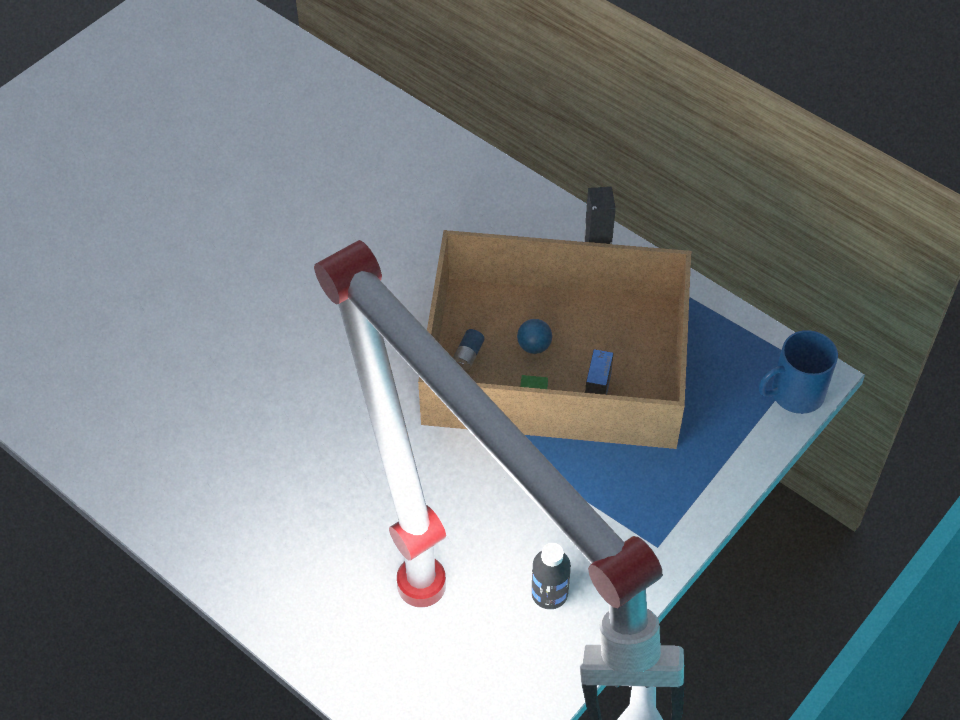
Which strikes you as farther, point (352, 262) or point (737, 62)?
point (737, 62)

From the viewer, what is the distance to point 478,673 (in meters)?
2.156

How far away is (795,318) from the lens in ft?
9.668

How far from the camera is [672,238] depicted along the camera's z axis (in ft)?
9.995

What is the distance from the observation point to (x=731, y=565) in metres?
3.249

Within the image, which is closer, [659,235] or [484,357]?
[484,357]

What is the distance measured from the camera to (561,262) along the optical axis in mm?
2493

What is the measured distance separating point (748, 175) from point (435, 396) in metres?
0.807

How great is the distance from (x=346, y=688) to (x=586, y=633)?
0.350 m

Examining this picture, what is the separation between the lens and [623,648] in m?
1.650

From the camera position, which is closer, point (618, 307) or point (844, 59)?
point (618, 307)

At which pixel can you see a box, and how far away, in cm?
(599, 372), 237.2 cm

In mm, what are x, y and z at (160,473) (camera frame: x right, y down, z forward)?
(-492, 175, 2349)

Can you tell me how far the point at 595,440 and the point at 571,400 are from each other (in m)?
0.113

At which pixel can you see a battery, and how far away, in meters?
(468, 348), 2.439 meters

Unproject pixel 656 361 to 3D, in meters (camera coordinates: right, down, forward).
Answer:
(0.285, 0.002, 2.462)

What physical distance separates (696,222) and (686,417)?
2.191 ft

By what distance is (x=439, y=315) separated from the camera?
2455 mm

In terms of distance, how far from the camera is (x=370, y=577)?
224.4 centimetres
